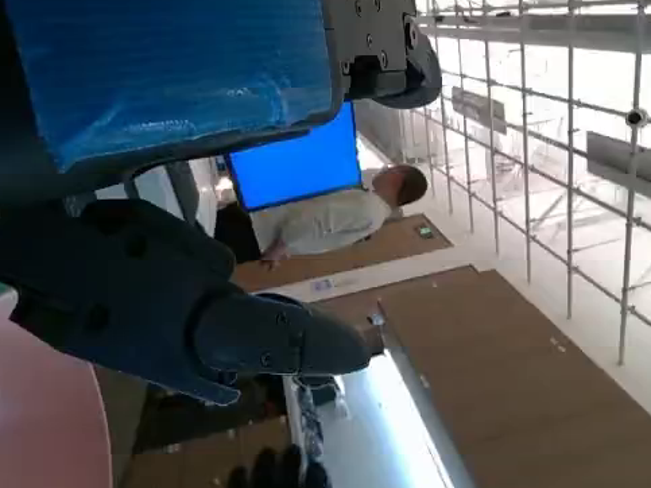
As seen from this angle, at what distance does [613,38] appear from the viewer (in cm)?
284.5

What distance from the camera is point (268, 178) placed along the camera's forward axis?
142.4 centimetres

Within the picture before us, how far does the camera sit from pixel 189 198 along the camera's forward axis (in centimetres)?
131.8

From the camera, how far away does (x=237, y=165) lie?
1.385 m

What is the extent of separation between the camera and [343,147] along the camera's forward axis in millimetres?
1406

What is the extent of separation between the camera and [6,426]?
1.034 ft

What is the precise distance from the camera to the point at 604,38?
291.1 cm

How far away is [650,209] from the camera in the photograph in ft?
9.845

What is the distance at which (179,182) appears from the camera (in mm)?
1265
